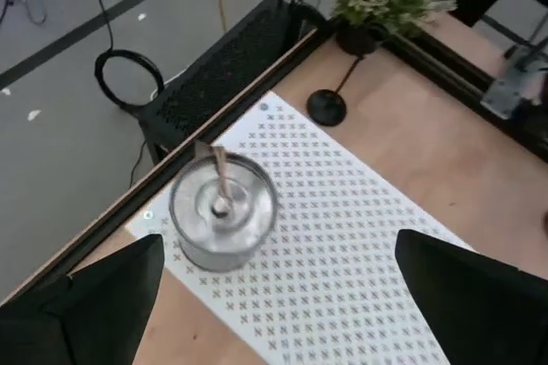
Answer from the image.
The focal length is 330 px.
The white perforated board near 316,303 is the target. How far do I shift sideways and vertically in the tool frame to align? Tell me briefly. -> You'd move 5.1 centimeters to the right and 14.3 centimeters down.
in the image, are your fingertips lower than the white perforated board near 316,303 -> No.
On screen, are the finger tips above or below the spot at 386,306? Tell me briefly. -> The finger tips appear above the spot at 386,306 in the picture.
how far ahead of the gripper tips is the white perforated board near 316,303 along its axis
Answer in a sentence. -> For the fingertips to be even with the white perforated board near 316,303, the arm must advance 14.2 centimeters.
